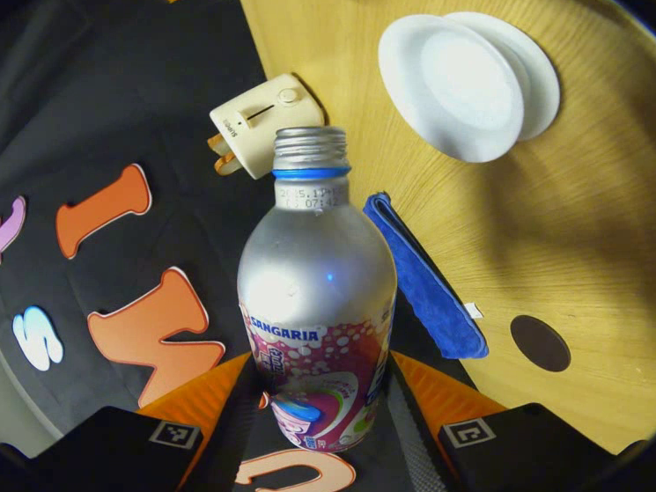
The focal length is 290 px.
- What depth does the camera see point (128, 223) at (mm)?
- Maybe 490 millimeters.
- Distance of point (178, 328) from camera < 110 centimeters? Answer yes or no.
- yes
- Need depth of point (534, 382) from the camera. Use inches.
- I'd estimate 10.4 inches.
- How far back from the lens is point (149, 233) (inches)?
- The camera is 20.0 inches from point (149, 233).
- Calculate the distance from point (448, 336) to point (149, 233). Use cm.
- My estimate is 62.5 centimeters.
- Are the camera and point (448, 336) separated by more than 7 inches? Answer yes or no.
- yes
